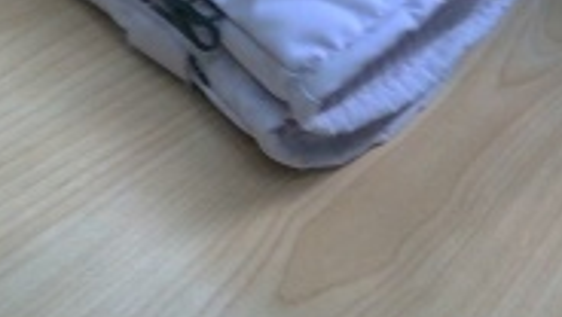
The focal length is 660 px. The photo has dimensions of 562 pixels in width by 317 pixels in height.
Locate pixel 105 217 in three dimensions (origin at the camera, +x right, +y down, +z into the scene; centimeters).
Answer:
(-4.5, 1.5, 16.8)

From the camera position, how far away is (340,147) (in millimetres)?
191

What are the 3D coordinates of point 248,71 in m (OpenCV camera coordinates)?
(-0.009, -0.023, 0.171)

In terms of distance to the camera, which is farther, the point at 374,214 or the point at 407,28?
the point at 374,214

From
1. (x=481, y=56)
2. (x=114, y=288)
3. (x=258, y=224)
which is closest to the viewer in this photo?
(x=114, y=288)

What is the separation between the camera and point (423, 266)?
17.8 centimetres

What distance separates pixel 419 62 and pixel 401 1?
0.033 metres

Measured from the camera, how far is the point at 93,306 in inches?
5.92

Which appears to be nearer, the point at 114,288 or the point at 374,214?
the point at 114,288

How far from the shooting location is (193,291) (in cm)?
15.9

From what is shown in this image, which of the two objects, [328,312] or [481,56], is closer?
[328,312]

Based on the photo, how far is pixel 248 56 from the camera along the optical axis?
165mm

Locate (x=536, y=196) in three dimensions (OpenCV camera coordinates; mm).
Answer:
(74, 11, 205)

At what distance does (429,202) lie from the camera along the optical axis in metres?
0.195

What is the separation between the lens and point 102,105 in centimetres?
19.8

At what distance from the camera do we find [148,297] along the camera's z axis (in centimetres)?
15.5

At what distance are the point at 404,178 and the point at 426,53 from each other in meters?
0.037

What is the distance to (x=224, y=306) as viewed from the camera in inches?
6.21

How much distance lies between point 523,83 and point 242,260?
13.5 cm

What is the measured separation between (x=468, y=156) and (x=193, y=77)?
89mm

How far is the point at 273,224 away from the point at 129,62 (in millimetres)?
77

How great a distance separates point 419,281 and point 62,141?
0.103m

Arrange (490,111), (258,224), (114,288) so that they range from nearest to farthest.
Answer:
(114,288) → (258,224) → (490,111)
